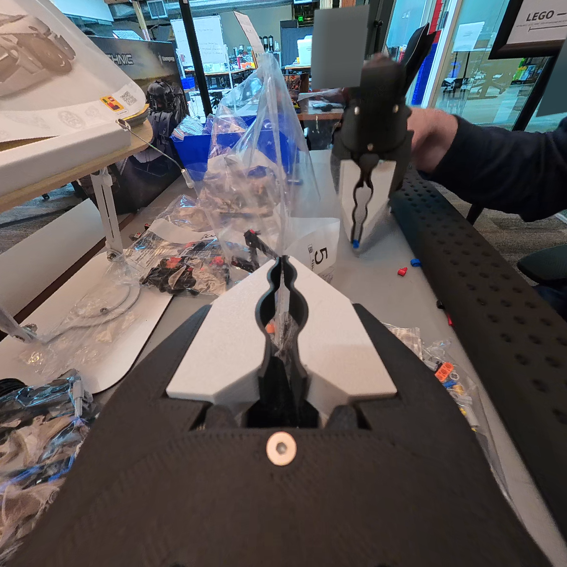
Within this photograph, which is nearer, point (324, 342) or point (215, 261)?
point (324, 342)

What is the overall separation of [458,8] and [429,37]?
3077 millimetres

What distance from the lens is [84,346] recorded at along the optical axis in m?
0.255

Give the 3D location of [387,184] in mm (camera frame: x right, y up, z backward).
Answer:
(126, 120, -286)

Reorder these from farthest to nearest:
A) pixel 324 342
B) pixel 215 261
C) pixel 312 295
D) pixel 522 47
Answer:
pixel 522 47 > pixel 215 261 > pixel 312 295 > pixel 324 342

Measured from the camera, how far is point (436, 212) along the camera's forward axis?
382mm

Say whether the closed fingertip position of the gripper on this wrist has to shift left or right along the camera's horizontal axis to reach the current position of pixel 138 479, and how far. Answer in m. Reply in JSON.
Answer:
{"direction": "left", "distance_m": 0.027}

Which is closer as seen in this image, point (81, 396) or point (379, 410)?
point (379, 410)

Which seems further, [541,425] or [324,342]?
[541,425]

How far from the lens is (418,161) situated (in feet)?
1.175

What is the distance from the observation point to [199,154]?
56.4cm

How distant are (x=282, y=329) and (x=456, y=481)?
0.153 metres

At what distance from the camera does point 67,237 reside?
44.0 centimetres

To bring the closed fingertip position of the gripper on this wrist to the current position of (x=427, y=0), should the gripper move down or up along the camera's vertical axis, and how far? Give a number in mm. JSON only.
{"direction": "up", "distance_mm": 4242}

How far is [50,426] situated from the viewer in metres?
0.185

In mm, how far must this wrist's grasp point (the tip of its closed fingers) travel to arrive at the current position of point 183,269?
211

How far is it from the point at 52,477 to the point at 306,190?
0.325 meters

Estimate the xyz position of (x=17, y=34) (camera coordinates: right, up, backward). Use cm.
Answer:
(-24.1, 22.5, -21.5)

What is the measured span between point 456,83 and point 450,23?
925 millimetres

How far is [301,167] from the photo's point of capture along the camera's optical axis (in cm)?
25.0

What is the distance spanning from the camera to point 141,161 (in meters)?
0.504

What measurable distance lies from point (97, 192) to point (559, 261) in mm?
757

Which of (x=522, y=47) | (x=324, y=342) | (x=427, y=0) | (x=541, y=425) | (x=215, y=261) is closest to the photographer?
(x=324, y=342)

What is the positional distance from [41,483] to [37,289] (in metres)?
0.283

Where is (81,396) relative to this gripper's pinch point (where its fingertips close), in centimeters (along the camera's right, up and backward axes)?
(-17.3, -11.2, -5.3)

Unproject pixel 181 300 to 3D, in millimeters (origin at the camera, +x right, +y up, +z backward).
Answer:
(-130, -22, -303)

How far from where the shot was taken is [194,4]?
4.828 metres
